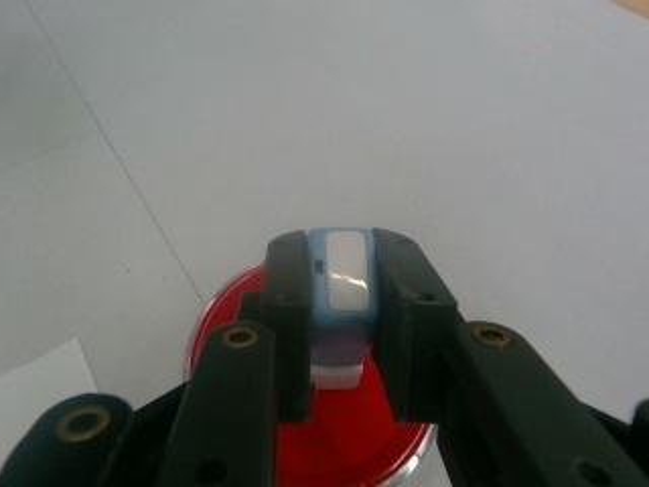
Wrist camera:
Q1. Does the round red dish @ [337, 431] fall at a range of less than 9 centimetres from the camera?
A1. Nope.

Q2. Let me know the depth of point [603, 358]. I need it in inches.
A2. 6.1 inches.

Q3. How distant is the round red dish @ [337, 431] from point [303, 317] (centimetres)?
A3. 6.6 centimetres.

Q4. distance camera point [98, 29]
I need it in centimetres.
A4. 25.1 centimetres.

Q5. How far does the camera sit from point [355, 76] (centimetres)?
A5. 23.3 centimetres.

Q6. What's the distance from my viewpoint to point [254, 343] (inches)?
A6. 2.7 inches.

